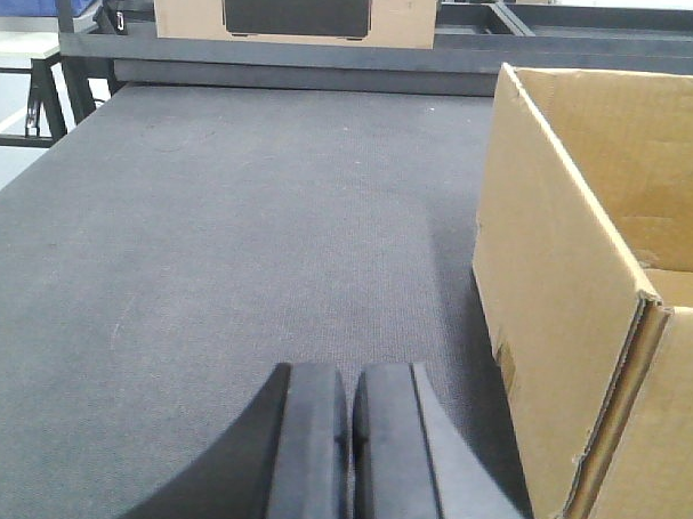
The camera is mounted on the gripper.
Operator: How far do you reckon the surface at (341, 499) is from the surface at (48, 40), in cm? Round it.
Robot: 160 cm
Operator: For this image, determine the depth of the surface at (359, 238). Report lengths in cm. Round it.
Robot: 60 cm
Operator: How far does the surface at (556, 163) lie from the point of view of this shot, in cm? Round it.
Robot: 30 cm
